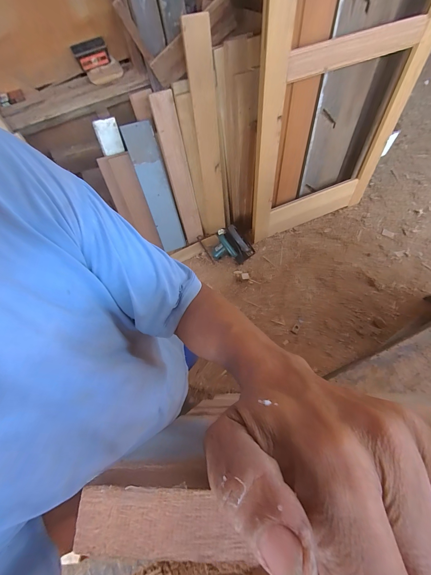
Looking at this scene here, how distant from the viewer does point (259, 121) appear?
1039 millimetres

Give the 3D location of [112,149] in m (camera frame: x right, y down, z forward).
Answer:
(-0.503, -0.678, 1.207)

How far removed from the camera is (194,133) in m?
1.156

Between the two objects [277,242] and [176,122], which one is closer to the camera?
[176,122]

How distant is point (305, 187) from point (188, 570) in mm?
1857

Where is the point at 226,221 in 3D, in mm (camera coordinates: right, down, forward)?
(68, -424, 1579)

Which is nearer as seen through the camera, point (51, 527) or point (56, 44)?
point (51, 527)

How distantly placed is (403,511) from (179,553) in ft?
0.286

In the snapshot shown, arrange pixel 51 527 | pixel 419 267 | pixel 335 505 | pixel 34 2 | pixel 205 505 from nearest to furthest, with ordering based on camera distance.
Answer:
1. pixel 335 505
2. pixel 205 505
3. pixel 51 527
4. pixel 34 2
5. pixel 419 267

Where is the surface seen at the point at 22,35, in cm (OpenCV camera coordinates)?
(-69.3, -90.7, 88.5)

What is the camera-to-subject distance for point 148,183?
131.9 cm

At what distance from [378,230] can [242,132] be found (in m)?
1.100

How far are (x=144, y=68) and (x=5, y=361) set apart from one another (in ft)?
4.126

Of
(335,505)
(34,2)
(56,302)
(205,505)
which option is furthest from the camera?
(34,2)

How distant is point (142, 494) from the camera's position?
10.8 centimetres

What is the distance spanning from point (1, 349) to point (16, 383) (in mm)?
32

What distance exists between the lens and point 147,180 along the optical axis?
1.306 meters

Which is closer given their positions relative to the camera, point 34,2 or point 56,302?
point 56,302

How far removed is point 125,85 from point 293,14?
0.686m

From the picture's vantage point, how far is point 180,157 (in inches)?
48.43

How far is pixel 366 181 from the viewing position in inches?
63.15

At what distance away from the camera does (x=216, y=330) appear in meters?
0.244

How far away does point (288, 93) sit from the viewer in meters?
0.972
